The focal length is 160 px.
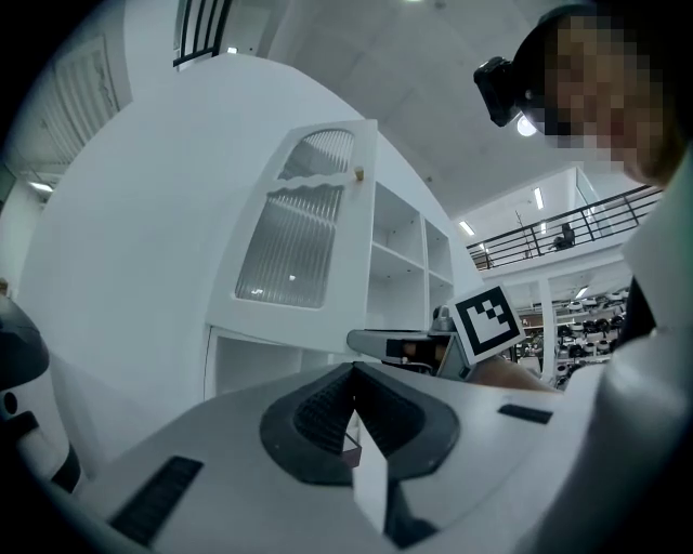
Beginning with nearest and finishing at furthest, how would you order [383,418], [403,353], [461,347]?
[383,418], [461,347], [403,353]

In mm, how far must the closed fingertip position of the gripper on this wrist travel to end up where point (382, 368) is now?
20

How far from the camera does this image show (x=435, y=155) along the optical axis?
3.369m

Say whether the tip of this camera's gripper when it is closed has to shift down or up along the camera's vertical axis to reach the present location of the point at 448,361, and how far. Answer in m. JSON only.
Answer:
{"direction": "down", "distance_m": 0.024}

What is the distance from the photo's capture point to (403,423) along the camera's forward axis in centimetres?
5.7

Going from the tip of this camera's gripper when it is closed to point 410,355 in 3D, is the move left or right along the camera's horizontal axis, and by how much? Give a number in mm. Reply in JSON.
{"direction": "right", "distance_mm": 59}

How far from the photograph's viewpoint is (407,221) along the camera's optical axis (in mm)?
819

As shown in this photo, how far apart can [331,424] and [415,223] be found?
2.805 feet

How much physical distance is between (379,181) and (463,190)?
17.016 feet

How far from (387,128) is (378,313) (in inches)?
175.04

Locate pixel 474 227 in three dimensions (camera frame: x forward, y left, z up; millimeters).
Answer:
(4708, -4338, 1733)

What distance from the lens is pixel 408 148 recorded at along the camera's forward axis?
11.147ft

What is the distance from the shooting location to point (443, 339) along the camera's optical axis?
0.148 m

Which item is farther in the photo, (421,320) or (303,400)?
(421,320)

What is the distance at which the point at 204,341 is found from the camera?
0.245m

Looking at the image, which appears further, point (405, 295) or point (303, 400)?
point (405, 295)

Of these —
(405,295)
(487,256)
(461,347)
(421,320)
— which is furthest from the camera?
(487,256)

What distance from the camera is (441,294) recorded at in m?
0.829

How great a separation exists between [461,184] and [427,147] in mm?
1537

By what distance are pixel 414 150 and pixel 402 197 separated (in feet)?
13.844

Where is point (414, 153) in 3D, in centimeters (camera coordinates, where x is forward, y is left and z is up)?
(346.9, -168.4, 324.1)

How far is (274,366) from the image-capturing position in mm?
485

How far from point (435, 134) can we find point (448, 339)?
4893 mm

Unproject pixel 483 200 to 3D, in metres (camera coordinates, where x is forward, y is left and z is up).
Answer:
(4.027, -4.244, 2.444)

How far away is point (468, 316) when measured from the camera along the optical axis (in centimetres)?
12.8

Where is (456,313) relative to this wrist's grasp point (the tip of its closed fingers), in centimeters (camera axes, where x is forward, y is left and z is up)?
(2.3, -9.1, 2.1)

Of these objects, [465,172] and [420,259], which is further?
[465,172]
